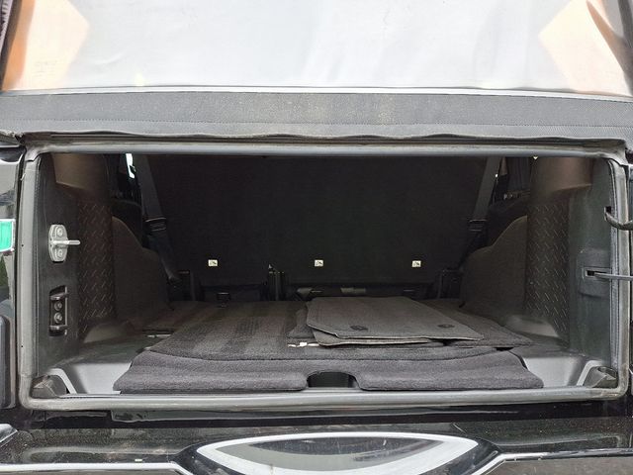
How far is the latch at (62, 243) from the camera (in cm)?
95.5
